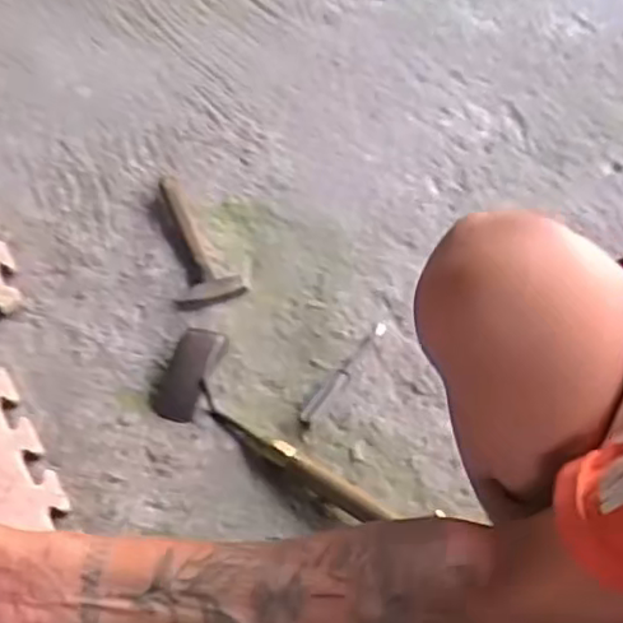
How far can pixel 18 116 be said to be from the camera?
1.246 m

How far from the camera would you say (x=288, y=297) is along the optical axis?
101.6 cm

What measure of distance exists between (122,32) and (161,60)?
0.104 metres

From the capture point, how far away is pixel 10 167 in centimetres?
118.9

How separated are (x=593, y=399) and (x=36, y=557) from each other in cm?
29.3

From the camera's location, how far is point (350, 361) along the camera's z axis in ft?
3.081

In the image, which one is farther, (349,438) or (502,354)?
(349,438)

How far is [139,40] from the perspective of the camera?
1.357 meters

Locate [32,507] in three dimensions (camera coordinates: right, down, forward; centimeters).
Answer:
(-28.8, 20.3, 82.6)

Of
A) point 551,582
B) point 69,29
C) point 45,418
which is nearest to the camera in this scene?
point 551,582

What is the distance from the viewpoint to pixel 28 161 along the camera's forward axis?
1.202 meters

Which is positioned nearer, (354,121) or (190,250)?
(190,250)

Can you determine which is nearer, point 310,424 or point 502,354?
point 502,354

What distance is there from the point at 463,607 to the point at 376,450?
1.608 feet

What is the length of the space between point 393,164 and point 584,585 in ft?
2.714

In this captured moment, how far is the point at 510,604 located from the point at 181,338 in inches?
26.18

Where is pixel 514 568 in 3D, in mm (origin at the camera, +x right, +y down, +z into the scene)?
(99, 125, 379)

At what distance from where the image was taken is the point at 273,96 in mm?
1242

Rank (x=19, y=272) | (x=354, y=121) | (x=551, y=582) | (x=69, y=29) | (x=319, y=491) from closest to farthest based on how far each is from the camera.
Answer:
(x=551, y=582)
(x=319, y=491)
(x=19, y=272)
(x=354, y=121)
(x=69, y=29)

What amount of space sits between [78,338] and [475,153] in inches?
23.62

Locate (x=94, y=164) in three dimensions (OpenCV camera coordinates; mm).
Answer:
(-311, -209, 1188)

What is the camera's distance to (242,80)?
50.06 inches

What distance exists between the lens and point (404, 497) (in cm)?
83.6
